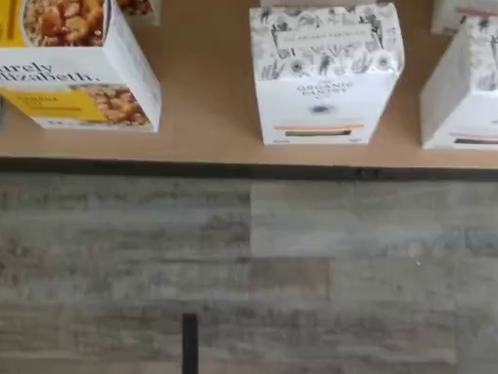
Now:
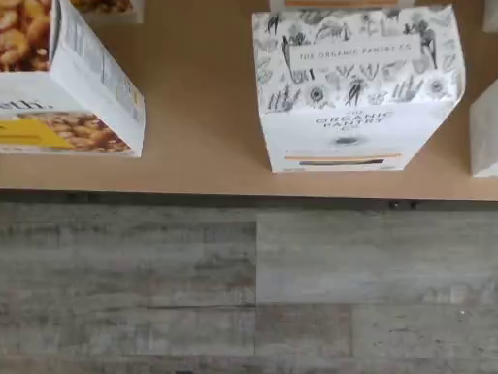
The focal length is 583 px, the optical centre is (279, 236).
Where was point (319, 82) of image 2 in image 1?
[299, 57]
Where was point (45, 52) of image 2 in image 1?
[100, 33]
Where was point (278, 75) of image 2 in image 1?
[268, 52]
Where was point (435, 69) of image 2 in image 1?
[382, 49]
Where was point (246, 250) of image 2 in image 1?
[241, 214]
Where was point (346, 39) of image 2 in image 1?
[317, 26]
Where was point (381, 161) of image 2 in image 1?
[349, 132]
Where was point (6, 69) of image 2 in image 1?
[71, 44]
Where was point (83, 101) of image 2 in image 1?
[122, 75]
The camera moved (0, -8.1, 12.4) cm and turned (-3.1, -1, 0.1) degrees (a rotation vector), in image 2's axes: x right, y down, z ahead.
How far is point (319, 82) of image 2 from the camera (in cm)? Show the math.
In image 1: (299, 57)
Lens distortion: small
With the camera's turn undone = (299, 57) rotated by (3.1, 1, -0.1) degrees = (309, 22)
Shift in y = 22 - 82 = -60 px
Pixels from centre = 22 - 236 = -214 px
Depth = (focal length * move down - pixels from centre * move ahead) / shift = (583 * (-8.1) - (-214) * 12.4) / (-60) = (-4722.3 - (-2653.6)) / (-60) = -2068.7 / (-60) = 34.5 cm
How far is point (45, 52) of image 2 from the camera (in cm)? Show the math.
In image 1: (100, 33)
Lens distortion: small
With the camera's turn undone = (100, 33) rotated by (3.1, 1, -0.1) degrees = (107, -2)
Shift in x = 107 - 45 = 62 px
Pixels from centre = 107 - 279 = -172 px
Depth = (focal length * move right - pixels from centre * move ahead) / shift = (583 * 0 - (-172) * 12.4) / 62 = (0 - (-2132.8)) / 62 = 2132.8 / 62 = 34.4 cm
